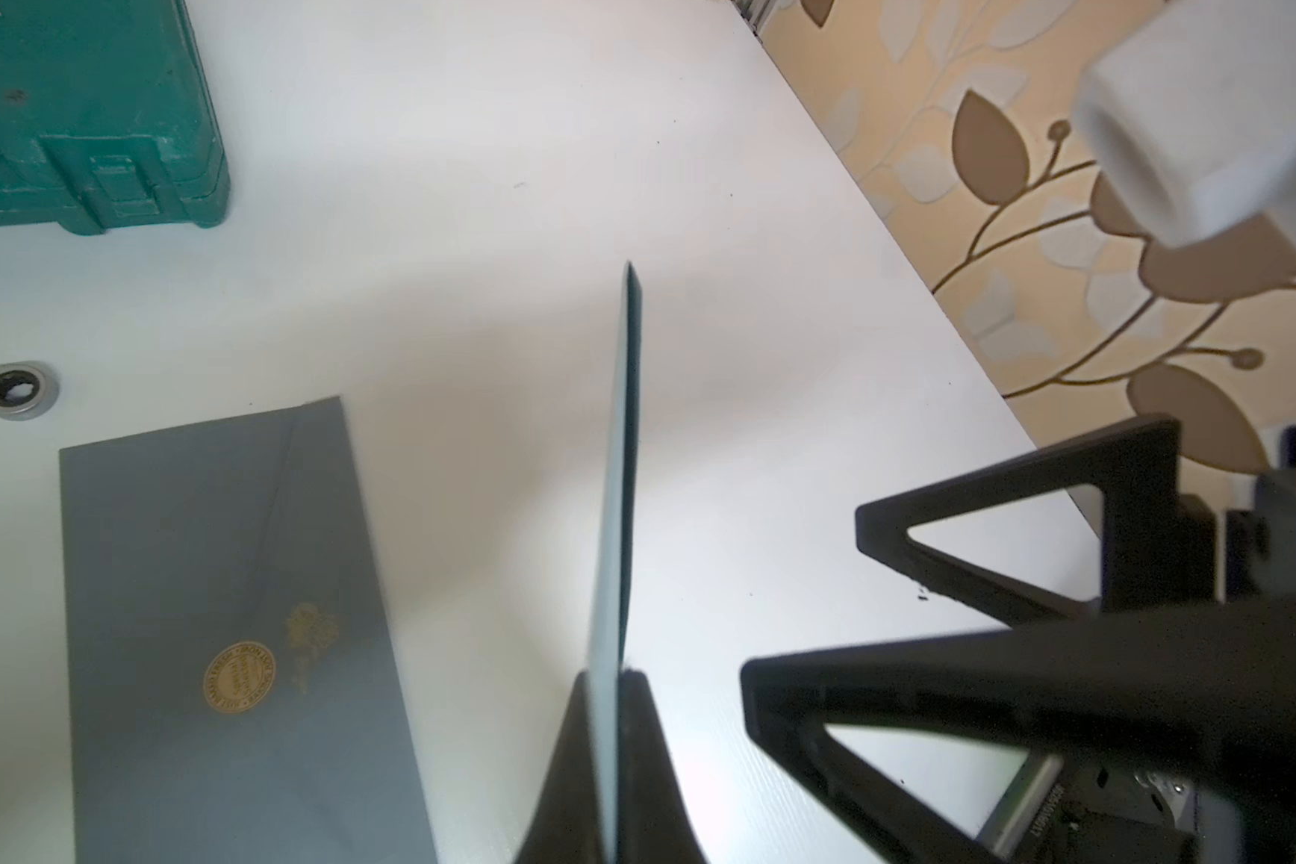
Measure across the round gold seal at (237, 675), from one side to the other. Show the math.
True size ≈ 2.5 cm
Edge pixels: (217, 655), (261, 699)
Size in pixels = √((261 - 217)² + (699 - 655)²) = 62 px
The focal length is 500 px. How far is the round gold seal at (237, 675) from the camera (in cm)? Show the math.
Depth = focal length × true size / size in pixels = 500 × 2.5 / 62 = 20.2 cm
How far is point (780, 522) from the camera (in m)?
0.328
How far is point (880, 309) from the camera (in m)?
0.458
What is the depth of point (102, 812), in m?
0.181
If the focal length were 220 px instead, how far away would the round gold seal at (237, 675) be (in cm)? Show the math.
Depth = focal length × true size / size in pixels = 220 × 2.5 / 62 = 8.9 cm
